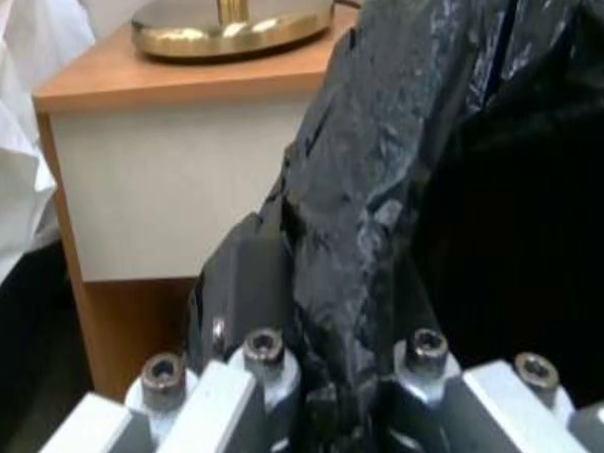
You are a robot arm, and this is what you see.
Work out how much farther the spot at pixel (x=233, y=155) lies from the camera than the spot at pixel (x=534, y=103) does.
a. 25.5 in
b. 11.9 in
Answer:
b
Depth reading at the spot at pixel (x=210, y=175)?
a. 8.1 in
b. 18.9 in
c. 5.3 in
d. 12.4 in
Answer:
b
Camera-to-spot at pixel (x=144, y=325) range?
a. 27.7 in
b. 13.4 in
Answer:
a
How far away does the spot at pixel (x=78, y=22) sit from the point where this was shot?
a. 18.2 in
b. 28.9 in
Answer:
b
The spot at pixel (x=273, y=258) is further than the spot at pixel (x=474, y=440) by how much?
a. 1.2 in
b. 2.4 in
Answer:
a
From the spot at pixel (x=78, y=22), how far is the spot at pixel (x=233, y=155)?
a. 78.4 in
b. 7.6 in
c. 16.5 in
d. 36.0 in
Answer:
c
